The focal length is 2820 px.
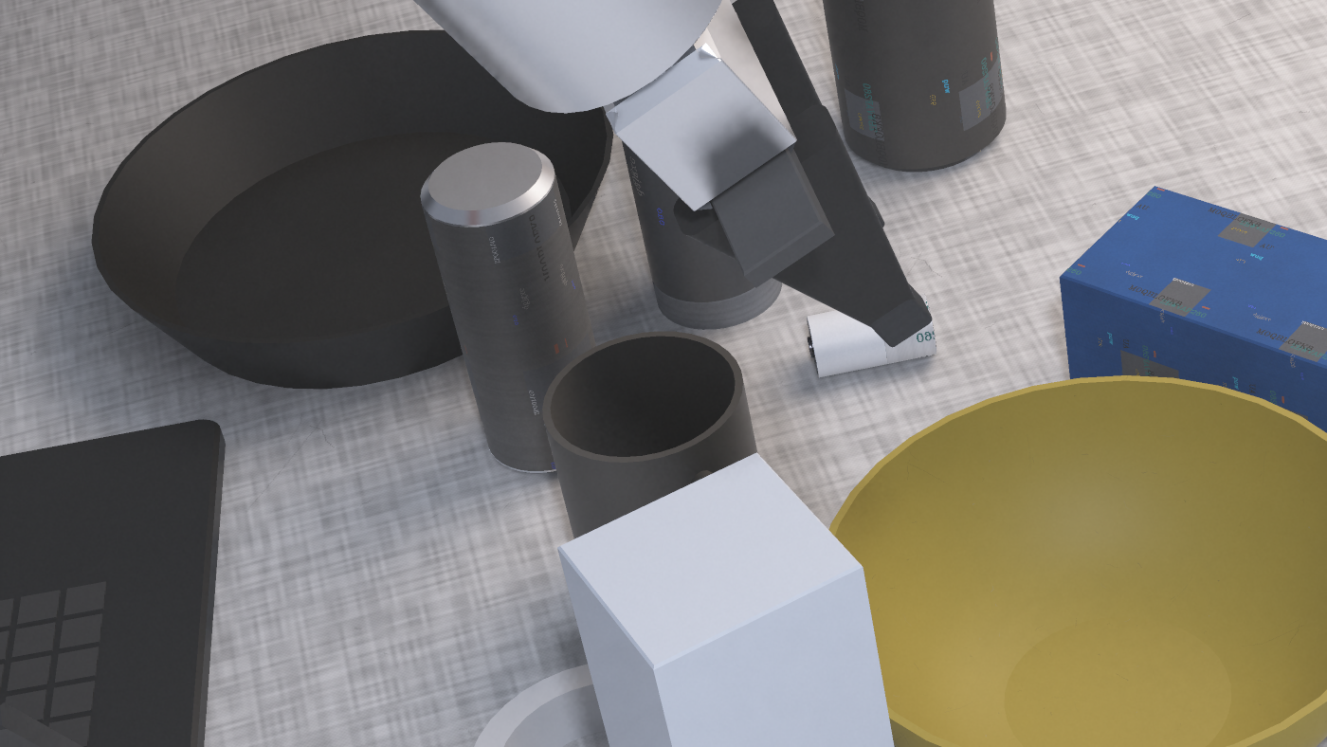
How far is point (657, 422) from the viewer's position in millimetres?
1087

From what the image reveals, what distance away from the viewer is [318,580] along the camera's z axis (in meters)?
1.13

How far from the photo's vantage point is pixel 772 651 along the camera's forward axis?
2.593 feet

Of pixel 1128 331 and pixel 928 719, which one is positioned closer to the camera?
pixel 928 719

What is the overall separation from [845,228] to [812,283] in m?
0.02

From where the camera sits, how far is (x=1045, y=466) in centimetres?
104.7

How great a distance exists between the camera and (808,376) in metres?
1.18

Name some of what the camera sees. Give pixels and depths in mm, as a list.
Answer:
- pan (319, 208): 1330 mm

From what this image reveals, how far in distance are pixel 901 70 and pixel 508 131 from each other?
8.25 inches

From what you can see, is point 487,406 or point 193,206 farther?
point 193,206

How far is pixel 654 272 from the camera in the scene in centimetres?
121.2

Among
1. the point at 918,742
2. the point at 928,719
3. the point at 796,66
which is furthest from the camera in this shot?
the point at 928,719

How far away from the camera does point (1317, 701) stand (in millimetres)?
894

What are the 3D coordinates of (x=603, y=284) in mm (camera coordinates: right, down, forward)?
(-27, -39, 1251)

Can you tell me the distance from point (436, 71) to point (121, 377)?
0.22 metres

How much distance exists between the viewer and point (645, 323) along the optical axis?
1.22 metres

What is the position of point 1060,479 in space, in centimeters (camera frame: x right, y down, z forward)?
(14.7, 3.9, 104.8)

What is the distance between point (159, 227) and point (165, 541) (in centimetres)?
21.9
